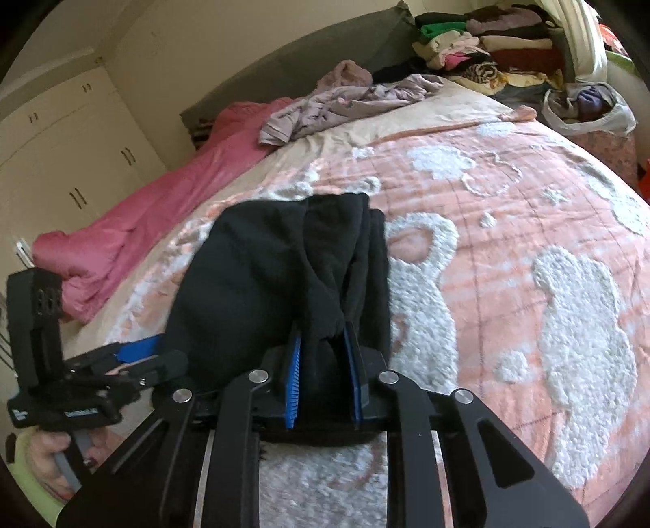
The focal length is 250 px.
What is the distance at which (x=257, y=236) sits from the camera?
21.8cm

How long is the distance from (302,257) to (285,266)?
15mm

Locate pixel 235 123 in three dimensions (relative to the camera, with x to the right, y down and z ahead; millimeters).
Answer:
(-597, -983, 1428)

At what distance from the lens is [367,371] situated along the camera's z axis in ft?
0.271

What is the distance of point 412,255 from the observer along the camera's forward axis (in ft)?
0.684

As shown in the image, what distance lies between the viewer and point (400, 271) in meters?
0.201

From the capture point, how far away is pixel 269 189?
49.9 centimetres

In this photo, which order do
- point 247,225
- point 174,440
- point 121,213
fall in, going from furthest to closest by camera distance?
point 121,213
point 247,225
point 174,440

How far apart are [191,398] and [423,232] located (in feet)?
0.730

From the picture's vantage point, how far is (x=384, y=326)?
0.495ft

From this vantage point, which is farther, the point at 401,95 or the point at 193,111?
the point at 193,111

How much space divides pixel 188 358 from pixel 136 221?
974 mm

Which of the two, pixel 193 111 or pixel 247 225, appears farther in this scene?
pixel 193 111

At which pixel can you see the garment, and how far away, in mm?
(260, 276), 186 mm

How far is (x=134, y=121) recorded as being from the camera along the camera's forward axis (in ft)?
6.112

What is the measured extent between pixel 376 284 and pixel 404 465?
0.134m

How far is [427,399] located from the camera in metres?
0.066

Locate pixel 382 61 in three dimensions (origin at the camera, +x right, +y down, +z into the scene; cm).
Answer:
(40.7, -140.4, 123.3)
